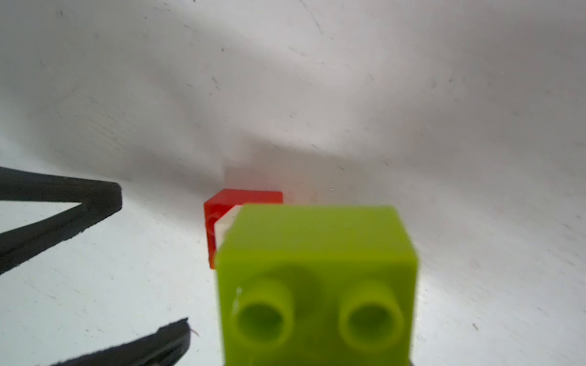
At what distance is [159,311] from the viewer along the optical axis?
0.192m

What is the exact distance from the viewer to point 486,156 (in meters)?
0.126

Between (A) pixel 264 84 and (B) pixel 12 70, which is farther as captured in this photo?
(B) pixel 12 70

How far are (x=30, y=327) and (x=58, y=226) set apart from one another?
0.130 m

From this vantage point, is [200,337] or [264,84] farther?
[200,337]

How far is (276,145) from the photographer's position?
146 mm

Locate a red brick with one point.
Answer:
(248, 198)

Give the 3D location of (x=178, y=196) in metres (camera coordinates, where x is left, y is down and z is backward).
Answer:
(0.058, 0.006, -0.167)

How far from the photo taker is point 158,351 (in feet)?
0.414

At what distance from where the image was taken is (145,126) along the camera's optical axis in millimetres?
160

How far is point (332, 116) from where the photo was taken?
5.37 inches

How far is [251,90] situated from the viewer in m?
0.141

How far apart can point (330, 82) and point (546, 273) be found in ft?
0.394

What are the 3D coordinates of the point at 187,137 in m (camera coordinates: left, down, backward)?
(0.050, -0.021, -0.156)

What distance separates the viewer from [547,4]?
0.350 feet

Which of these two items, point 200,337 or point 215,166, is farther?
point 200,337

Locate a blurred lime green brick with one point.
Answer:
[317, 301]

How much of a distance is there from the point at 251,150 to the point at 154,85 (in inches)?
2.13
